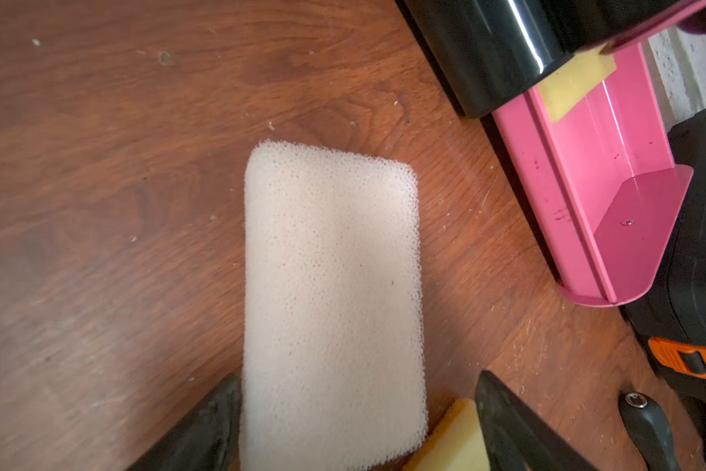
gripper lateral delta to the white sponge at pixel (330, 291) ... 12 mm left.
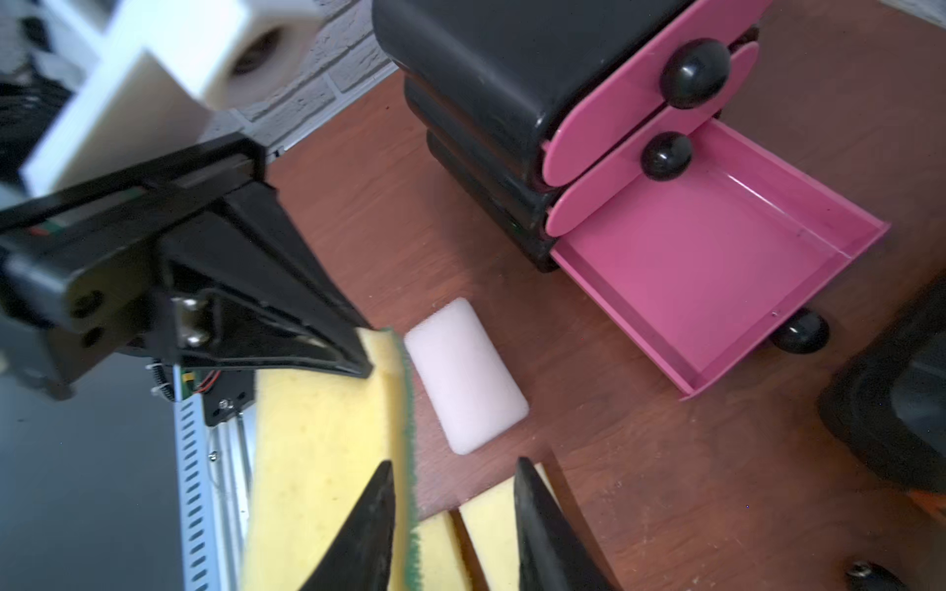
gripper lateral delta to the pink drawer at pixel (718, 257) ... 217 mm right.
